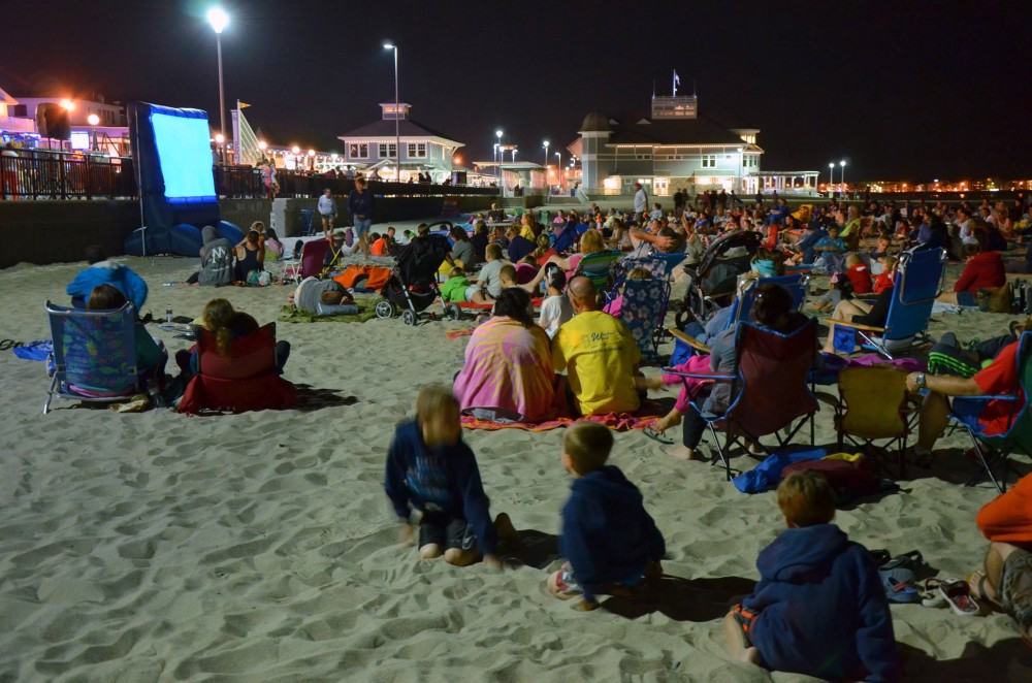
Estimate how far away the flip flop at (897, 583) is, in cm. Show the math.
Endpoints: (880, 570), (919, 601)
Actual size ≈ 22.0 cm
Apparent size = √((919 − 880)² + (601 − 570)²) = 50 px
Focal length ≈ 930 px
Depth = focal length × actual size ÷ apparent size = 930 × 22.0 ÷ 50 = 409.2 cm
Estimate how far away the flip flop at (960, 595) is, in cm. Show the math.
Endpoints: (950, 580), (969, 616)
Actual size ≈ 17.0 cm
Apparent size = √((969 − 950)² + (616 − 580)²) = 41 px
Depth = focal length × actual size ÷ apparent size = 930 × 17.0 ÷ 41 = 385.6 cm
